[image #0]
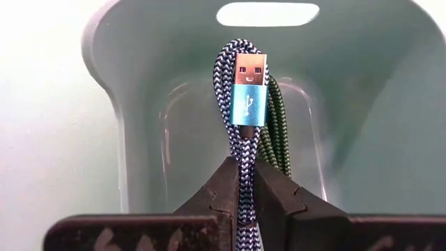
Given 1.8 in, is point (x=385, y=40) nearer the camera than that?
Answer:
no
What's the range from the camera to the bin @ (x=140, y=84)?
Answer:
4.3 in
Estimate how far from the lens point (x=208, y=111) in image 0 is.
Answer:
5.9 in
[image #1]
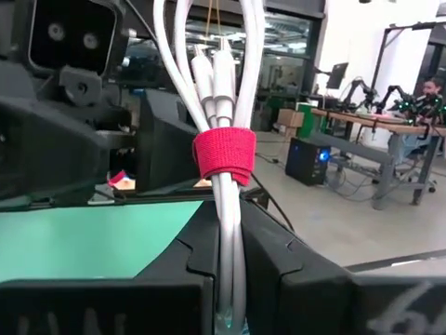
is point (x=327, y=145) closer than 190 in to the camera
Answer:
yes
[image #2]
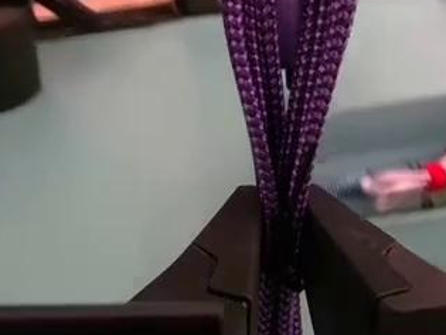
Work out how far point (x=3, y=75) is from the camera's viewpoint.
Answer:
17.4 in
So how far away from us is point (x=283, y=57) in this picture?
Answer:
3.5 in
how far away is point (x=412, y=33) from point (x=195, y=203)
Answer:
13.3 in
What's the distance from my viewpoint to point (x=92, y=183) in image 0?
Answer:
5.3 in
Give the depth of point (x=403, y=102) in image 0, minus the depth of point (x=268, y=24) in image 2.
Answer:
1.2 in
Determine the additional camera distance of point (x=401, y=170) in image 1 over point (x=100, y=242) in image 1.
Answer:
105.0 in
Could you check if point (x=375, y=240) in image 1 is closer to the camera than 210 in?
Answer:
yes
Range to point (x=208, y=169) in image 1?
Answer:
3.8 in
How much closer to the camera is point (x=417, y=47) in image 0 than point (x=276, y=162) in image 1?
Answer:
152.7 in
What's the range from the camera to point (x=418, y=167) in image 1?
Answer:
126.6 in
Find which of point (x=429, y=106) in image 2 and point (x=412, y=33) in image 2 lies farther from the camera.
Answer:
point (x=412, y=33) in image 2
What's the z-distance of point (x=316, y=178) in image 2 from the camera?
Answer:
13.7 in
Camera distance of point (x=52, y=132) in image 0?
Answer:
5.2 in
